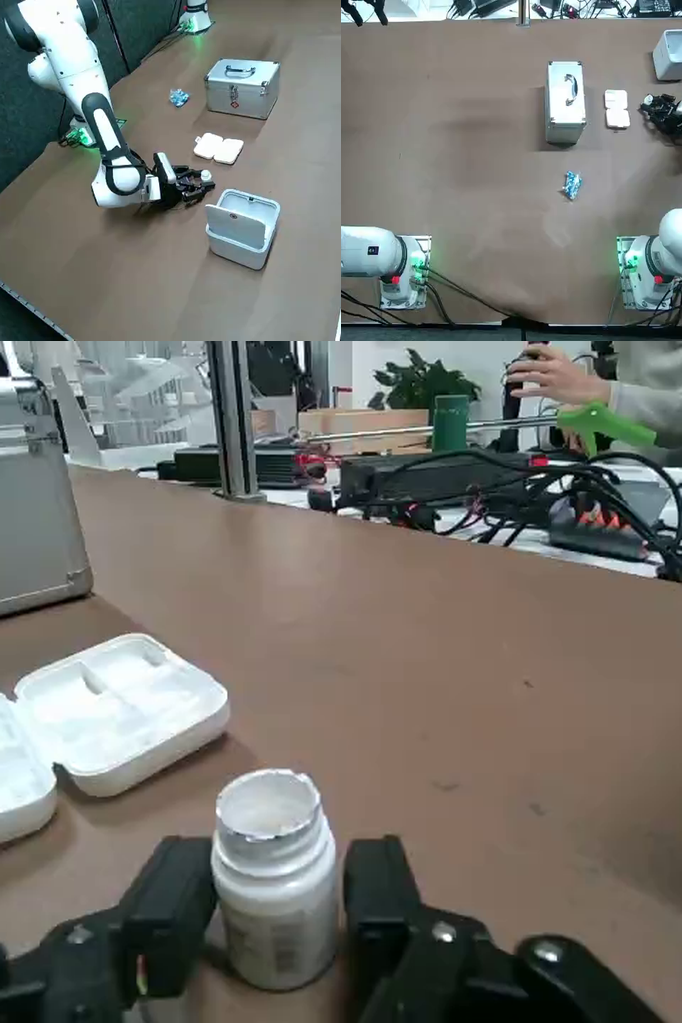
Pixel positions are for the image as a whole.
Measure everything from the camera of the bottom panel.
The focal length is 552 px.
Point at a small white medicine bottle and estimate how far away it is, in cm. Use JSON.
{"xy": [273, 887], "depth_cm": 13.0}
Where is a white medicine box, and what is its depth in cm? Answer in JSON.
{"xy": [30, 732], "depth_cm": 24.5}
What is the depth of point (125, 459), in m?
1.385
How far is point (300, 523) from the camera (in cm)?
65.3
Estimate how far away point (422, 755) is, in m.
0.244
